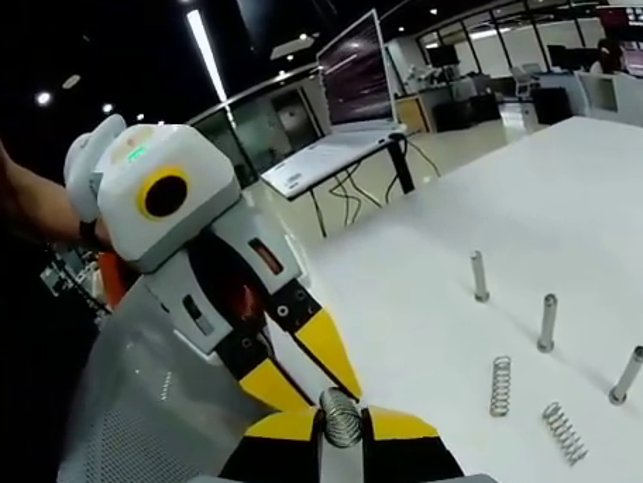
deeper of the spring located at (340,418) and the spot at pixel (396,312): the spot at pixel (396,312)
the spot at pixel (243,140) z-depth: 587.4cm
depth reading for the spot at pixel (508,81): 389.7cm
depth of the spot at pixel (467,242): 38.8cm
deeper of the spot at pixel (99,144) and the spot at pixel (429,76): the spot at pixel (429,76)
